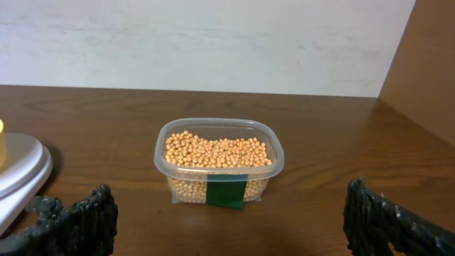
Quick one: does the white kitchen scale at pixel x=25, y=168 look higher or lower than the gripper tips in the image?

Higher

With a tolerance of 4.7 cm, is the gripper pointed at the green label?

No

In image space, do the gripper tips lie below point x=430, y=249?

No

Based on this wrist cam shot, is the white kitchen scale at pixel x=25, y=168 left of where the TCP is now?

Yes

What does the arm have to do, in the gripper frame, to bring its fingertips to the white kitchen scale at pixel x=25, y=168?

Left by 24.4 cm / down by 9.0 cm / forward by 15.9 cm

